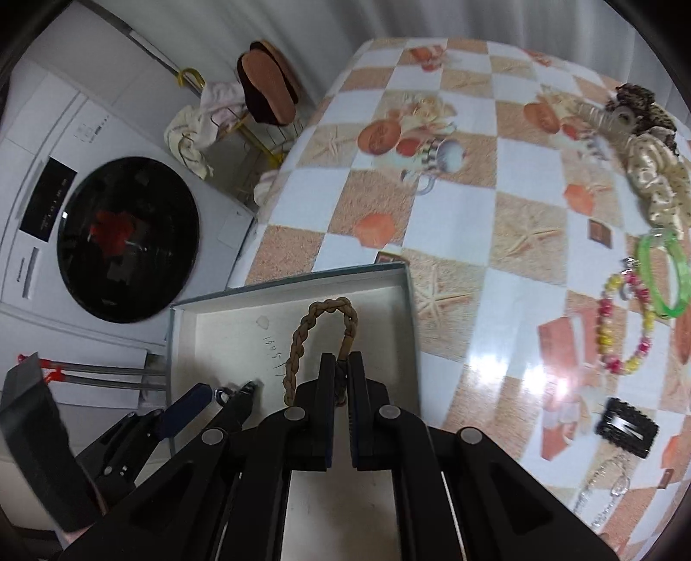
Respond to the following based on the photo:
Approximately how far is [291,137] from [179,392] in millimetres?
988

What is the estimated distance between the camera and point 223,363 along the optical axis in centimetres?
21.4

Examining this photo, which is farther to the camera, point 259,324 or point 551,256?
point 259,324

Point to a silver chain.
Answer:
[604,492]

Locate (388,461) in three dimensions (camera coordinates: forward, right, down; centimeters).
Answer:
(6.4, 1.4, 4.8)

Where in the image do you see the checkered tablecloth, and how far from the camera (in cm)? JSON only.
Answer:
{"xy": [453, 207], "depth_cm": 17.8}

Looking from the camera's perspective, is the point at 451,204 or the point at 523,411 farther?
the point at 451,204

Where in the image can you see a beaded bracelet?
[604, 336]

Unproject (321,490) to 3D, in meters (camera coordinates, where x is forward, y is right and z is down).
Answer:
(0.155, -0.012, 0.143)

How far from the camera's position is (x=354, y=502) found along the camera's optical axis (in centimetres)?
14.5

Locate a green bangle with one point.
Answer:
(652, 276)

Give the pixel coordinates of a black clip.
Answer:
(626, 427)

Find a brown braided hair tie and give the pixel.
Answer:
[317,310]

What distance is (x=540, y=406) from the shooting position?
4.80 inches

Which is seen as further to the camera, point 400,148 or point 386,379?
point 400,148

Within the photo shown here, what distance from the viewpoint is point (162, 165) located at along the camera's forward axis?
60.1 centimetres

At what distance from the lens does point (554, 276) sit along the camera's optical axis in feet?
0.450

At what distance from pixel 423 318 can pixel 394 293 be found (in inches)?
0.99

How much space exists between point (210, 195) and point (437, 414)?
92.8cm

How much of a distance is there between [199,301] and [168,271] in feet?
2.222

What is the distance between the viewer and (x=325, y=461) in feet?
0.207

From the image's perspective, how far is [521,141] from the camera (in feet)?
0.543

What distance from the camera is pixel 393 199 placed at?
19.8 centimetres
